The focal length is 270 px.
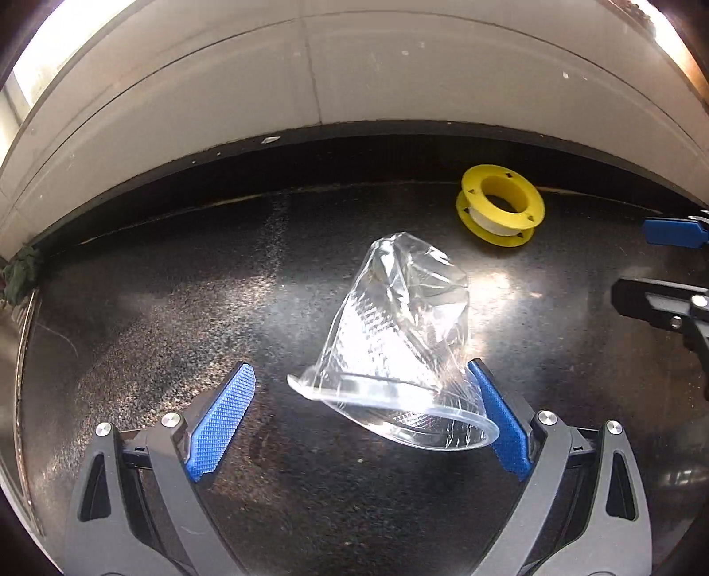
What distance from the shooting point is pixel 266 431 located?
111 mm

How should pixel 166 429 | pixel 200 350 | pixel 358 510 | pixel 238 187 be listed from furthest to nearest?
pixel 238 187, pixel 200 350, pixel 358 510, pixel 166 429

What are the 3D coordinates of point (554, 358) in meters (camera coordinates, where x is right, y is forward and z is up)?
(0.106, 0.114, -0.038)

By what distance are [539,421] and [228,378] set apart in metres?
0.110

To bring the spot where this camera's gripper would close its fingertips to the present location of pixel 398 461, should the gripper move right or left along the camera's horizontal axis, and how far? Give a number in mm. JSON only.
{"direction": "right", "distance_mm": 19}

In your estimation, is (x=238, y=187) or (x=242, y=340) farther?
(x=238, y=187)

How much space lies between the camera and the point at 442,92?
128 mm

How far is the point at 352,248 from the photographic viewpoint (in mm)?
154

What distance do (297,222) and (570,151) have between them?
208 mm

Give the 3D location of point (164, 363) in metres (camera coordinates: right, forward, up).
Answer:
(-0.114, 0.129, -0.046)

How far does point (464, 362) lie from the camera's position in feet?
0.391

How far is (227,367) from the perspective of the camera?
12.6 centimetres

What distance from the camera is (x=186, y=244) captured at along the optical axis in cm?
16.9

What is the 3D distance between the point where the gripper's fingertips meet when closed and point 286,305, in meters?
0.045

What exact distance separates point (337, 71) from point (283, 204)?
9.5 cm

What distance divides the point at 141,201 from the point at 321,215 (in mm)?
161

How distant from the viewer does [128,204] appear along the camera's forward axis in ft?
0.550

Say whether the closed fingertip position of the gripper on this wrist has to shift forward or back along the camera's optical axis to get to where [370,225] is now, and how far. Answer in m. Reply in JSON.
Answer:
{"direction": "forward", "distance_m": 0.030}

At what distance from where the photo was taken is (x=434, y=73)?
11.7 cm

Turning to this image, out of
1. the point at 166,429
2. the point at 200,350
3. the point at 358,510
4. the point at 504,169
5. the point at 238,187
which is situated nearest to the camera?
the point at 166,429

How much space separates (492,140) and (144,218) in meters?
0.283

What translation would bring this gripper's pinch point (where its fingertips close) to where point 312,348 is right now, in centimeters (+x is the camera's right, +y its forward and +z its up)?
(-2.1, -0.2, 0.5)

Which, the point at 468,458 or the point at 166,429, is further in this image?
the point at 468,458

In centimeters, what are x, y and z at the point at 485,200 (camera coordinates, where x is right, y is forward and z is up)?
(7.5, 14.0, 5.0)

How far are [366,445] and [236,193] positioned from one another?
18.1 cm

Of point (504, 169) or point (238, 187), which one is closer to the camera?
point (504, 169)

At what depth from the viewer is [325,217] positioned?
0.166m
